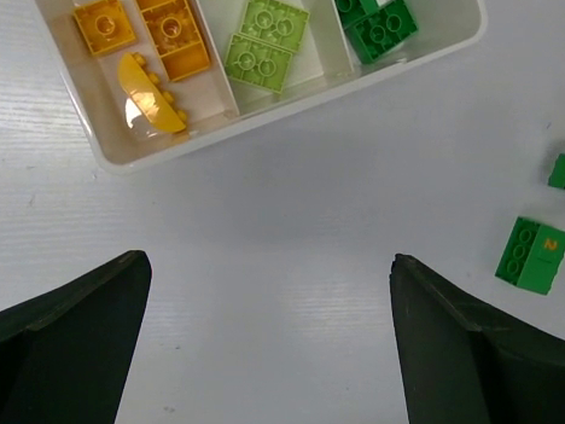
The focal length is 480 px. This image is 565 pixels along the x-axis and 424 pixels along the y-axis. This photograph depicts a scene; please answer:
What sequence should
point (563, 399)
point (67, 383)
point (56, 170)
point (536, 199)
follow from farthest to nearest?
point (536, 199) > point (56, 170) > point (67, 383) > point (563, 399)

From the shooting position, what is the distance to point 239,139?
385 mm

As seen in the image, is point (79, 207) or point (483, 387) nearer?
point (483, 387)

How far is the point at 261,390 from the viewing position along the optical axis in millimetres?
437

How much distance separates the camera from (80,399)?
0.339 feet

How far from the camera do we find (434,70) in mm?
412

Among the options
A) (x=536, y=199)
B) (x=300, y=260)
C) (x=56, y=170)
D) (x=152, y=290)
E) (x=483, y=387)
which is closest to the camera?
(x=483, y=387)

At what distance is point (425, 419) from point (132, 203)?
0.314 m

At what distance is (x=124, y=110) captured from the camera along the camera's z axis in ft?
1.167

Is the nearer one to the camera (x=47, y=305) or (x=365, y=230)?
(x=47, y=305)

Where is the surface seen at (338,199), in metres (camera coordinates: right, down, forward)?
(0.049, -0.011, 0.416)

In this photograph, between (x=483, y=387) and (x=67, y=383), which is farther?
(x=67, y=383)

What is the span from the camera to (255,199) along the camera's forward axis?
399 mm

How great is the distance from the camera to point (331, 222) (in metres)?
0.419

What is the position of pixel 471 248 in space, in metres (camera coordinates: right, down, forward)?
(0.183, 0.035, 0.458)

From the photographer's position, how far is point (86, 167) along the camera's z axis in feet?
1.189

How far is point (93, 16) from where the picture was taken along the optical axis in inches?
12.91

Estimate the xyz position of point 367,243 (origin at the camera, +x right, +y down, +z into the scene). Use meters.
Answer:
(0.077, 0.028, 0.431)

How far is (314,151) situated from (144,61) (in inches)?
6.03

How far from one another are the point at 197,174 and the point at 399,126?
0.588 feet

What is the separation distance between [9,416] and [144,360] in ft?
1.139

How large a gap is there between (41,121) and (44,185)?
4.8cm

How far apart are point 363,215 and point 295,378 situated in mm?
165
